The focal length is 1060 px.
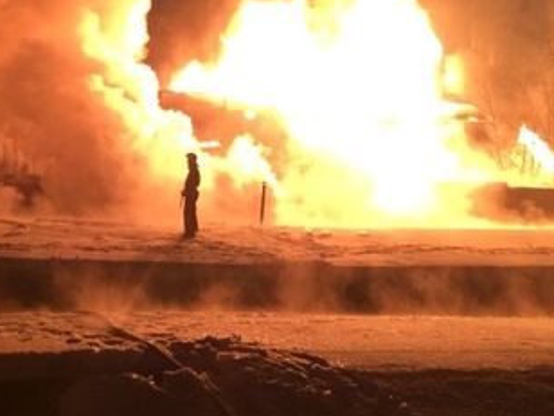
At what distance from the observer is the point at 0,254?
15773mm

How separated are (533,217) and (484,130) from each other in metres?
14.3

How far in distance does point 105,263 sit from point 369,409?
7662 millimetres

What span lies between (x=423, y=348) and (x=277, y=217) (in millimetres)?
16278

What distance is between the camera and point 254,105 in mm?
32926

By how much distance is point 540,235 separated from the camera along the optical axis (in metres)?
22.9

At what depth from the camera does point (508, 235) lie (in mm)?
22217

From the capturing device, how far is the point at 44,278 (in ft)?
49.1

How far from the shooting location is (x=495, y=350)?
33.7ft

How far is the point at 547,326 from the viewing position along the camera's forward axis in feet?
39.5

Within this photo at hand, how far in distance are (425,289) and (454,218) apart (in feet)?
37.9

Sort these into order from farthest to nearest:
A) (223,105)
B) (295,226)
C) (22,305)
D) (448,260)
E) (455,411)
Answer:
(223,105) > (295,226) > (448,260) > (22,305) > (455,411)

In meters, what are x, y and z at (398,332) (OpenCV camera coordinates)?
(1.21, 1.24, 10.95)

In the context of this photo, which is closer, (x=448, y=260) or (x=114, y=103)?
(x=448, y=260)

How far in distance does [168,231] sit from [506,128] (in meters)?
31.7

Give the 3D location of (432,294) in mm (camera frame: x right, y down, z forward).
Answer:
(2291, 1277, 16232)

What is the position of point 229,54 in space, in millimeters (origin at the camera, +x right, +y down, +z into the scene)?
(-1612, -5155, 35678)

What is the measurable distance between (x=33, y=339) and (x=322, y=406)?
2685 mm

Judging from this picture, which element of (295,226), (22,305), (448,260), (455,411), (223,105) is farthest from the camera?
(223,105)

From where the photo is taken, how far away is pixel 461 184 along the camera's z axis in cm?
2949

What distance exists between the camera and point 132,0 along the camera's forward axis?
2790 centimetres

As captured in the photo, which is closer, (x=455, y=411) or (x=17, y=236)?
(x=455, y=411)

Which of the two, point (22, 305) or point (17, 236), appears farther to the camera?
point (17, 236)
